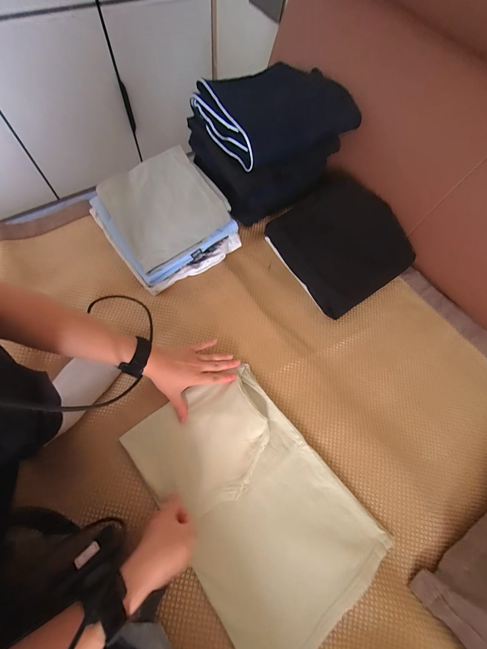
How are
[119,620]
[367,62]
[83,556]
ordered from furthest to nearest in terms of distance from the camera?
[367,62] → [83,556] → [119,620]

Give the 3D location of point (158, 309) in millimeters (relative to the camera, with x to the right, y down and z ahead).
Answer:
(-175, -31, 534)

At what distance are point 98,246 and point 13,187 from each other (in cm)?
91.8

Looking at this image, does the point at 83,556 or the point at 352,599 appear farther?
the point at 352,599

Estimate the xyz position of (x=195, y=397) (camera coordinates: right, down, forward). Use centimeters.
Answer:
(-8.7, 13.0, 46.7)

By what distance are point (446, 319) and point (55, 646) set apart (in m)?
0.759

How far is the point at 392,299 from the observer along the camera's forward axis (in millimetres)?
583

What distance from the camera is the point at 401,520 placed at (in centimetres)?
41.5

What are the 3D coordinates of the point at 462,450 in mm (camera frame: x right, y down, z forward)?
(394, 227, 468)

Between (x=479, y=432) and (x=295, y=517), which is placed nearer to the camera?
(x=295, y=517)

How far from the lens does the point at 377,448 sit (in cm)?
45.2

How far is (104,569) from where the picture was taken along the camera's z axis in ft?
0.919

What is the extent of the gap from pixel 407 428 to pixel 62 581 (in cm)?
54.2

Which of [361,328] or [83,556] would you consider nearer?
[83,556]

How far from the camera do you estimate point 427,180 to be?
2.556ft

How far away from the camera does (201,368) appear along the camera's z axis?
0.460 meters

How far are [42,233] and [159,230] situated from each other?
27.4cm

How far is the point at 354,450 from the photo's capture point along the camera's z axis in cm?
45.1

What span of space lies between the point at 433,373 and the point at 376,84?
796 mm

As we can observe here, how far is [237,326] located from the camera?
1.749ft

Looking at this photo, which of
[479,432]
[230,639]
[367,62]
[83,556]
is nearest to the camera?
[83,556]

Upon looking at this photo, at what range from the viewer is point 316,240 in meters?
0.581

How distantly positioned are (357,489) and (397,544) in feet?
0.287
